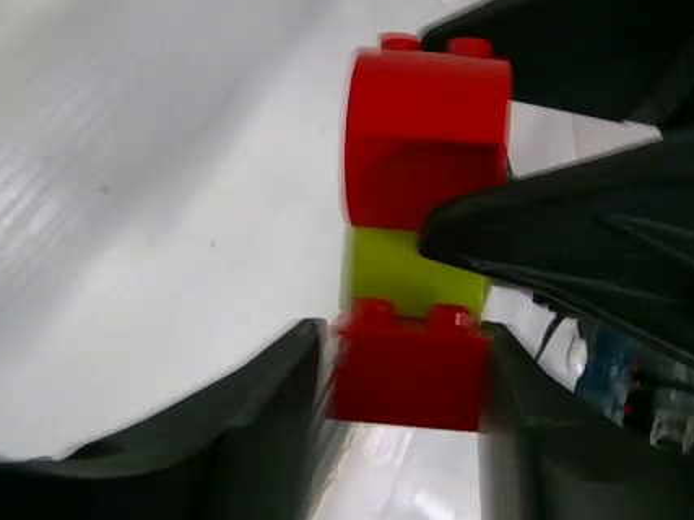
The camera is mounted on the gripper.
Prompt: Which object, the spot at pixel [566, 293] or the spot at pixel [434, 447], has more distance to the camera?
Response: spot at pixel [434, 447]

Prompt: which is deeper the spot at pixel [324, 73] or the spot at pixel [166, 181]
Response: spot at pixel [324, 73]

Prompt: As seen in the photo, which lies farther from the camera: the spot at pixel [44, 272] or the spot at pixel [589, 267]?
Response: spot at pixel [44, 272]

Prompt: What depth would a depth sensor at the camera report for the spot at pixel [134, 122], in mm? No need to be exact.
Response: 259

